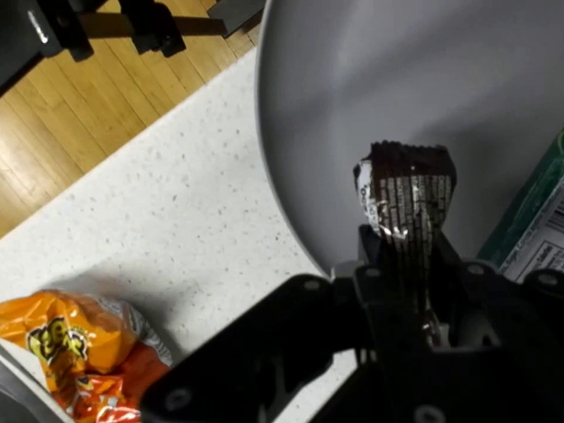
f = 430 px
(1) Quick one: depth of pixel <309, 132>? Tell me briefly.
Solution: Measured from the camera, pixel <309, 132> is 8.4 inches away.
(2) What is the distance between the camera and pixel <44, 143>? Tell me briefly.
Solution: From the lens, pixel <44, 143> is about 56.1 inches away.
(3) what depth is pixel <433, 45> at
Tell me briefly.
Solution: Pixel <433, 45> is at a depth of 7.2 inches.
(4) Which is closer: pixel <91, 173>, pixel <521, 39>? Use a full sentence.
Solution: In this photo, of pixel <91, 173> and pixel <521, 39>, the one closer to the camera is pixel <521, 39>.
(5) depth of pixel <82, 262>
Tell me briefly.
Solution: Along the camera's viewing axis, pixel <82, 262> is 12.1 inches out.
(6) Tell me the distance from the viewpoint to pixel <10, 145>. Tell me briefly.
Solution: Along the camera's viewing axis, pixel <10, 145> is 57.9 inches out.
